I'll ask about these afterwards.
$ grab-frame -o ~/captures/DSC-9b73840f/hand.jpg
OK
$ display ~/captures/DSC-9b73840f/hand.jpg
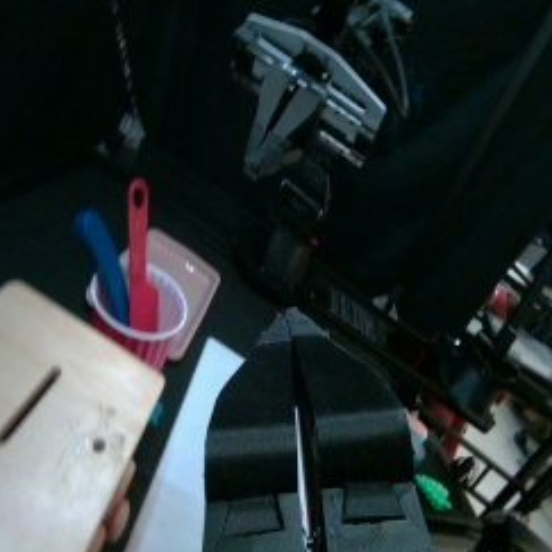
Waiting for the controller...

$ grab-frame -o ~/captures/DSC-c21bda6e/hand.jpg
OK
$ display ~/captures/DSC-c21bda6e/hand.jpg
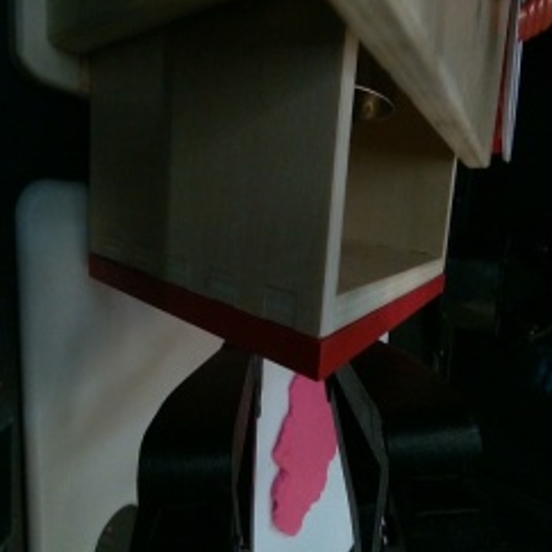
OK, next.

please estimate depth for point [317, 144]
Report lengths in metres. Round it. 0.07 metres.
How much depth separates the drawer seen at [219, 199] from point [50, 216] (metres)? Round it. 0.03 metres.
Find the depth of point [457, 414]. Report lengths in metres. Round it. 0.07 metres.
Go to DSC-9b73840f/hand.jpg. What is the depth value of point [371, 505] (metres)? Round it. 0.07 metres.
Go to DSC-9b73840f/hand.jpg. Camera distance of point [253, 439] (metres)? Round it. 0.07 metres.
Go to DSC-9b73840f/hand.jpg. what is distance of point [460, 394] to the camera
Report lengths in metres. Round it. 0.61 metres.
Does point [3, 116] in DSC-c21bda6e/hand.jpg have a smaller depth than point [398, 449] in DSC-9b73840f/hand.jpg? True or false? False.
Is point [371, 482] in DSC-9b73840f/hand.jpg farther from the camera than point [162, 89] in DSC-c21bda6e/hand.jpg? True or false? False.
